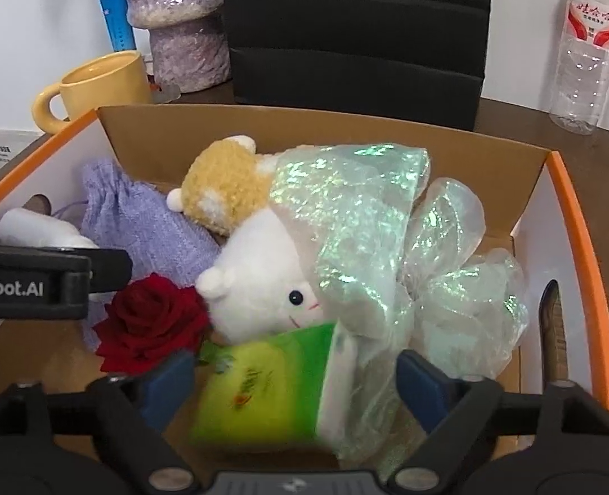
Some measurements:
Tell me the distance from the camera to pixel (x=499, y=335). Report lengths in cm. Round it. Say it as you would aloud.
Answer: Sixteen centimetres
Is pixel (x=462, y=447) nearer to the camera than pixel (x=23, y=183), or the other way round?
Answer: Pixel (x=462, y=447)
Estimate the distance between the camera and pixel (x=26, y=68). Report lengths in cm. Round it. Say it as you would aloud.
Answer: Seventy-one centimetres
Quick sanity check: pixel (x=123, y=62) more than 20 centimetres out from the camera? (yes/no)
Answer: Yes
